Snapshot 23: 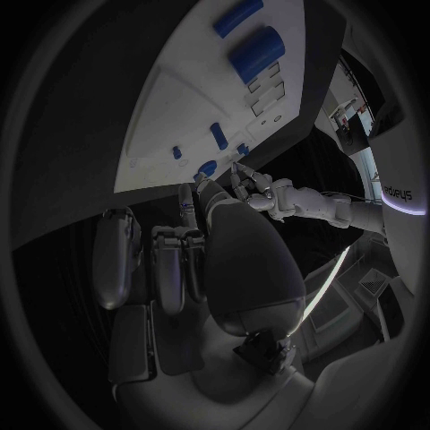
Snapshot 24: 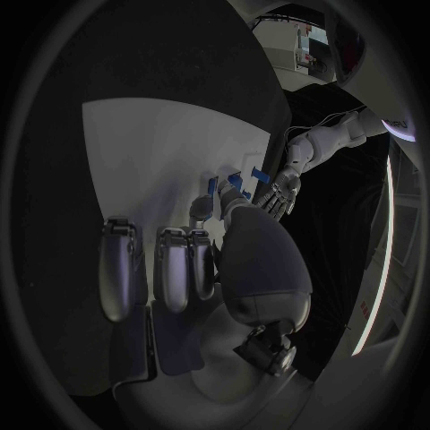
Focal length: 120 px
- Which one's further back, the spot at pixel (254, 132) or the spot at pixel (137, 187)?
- the spot at pixel (254, 132)
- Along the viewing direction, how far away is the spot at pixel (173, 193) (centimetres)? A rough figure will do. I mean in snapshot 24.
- 13 centimeters
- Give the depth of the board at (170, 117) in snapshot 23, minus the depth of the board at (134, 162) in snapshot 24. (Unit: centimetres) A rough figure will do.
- 4 centimeters
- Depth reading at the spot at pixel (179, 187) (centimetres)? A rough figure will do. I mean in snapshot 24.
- 14 centimeters
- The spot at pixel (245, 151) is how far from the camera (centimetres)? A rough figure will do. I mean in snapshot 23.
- 32 centimeters
